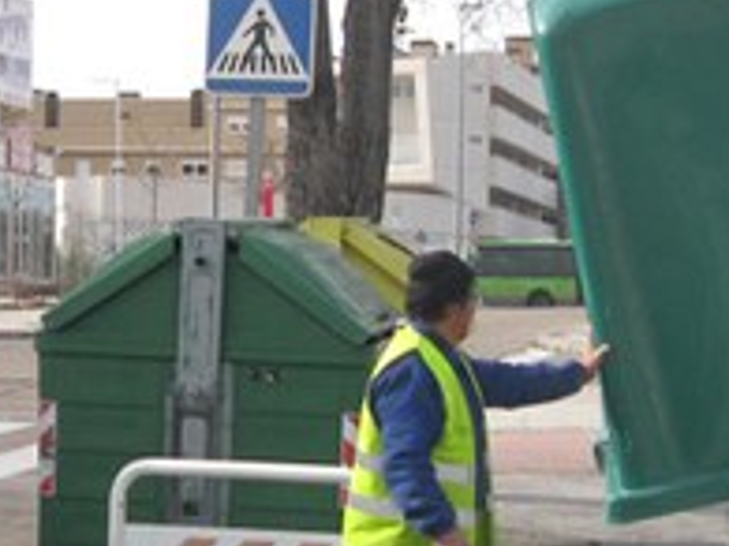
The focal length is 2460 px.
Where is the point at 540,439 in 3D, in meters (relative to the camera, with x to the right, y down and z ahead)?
(1.35, 1.29, 19.53)

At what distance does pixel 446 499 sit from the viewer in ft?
19.9

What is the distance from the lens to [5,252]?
6257 centimetres

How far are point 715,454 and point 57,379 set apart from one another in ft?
11.0

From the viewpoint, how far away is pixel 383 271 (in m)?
11.9

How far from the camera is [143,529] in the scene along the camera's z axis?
826 cm

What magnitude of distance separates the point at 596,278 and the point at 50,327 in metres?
3.24

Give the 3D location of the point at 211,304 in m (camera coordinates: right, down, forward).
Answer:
(-0.58, 0.12, 9.28)

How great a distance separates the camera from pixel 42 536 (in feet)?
30.7

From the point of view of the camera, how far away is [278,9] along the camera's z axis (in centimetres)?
1131

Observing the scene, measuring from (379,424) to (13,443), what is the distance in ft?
41.4

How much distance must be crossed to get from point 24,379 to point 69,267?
37.6 meters

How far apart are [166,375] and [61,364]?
42 centimetres

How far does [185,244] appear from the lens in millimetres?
9299

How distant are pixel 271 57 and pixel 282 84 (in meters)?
0.14

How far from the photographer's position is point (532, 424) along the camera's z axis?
2135 cm

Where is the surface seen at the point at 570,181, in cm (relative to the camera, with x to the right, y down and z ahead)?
(54, -24, 668)

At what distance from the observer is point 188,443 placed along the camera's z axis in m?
9.26
